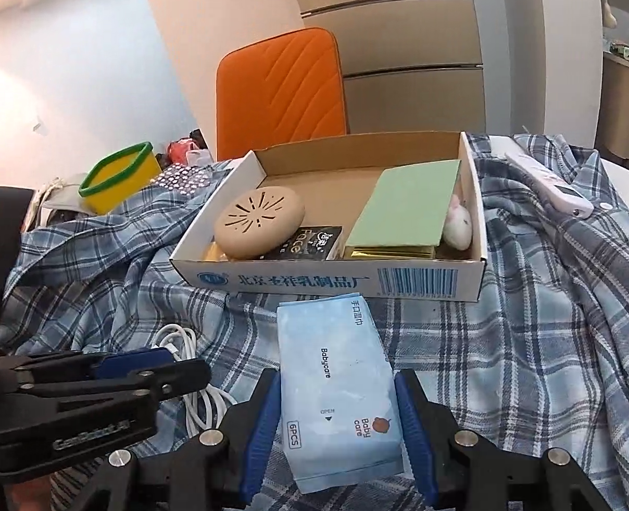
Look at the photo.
(1) how far is the spot at pixel (x=497, y=395) from the round tan slotted disc at pixel (x=258, y=224) in real life
Use a full sentence.
Solution: The real-world distance between the round tan slotted disc at pixel (x=258, y=224) and the spot at pixel (x=497, y=395) is approximately 8.1 inches.
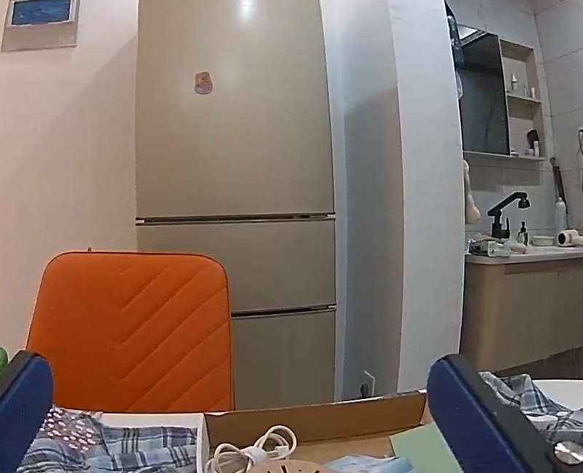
(2) how far is the spot at pixel (x=178, y=25) from the spot at pixel (x=169, y=122) in real life
Use a full sentence.
Solution: The real-world distance between the spot at pixel (x=169, y=122) and the spot at pixel (x=178, y=25) is approximately 10.8 inches.
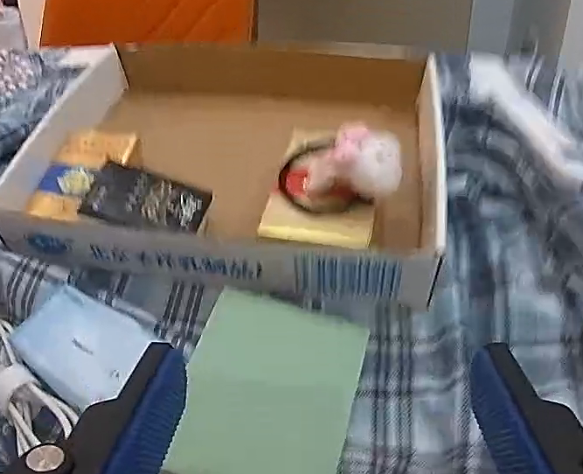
(3) how far is the spot at pixel (x=176, y=265) from the blue checked blanket at pixel (x=548, y=304) in real life
Use a full sentence.
Solution: The real-world distance between the blue checked blanket at pixel (x=548, y=304) and the spot at pixel (x=176, y=265) is approximately 7.2 inches.
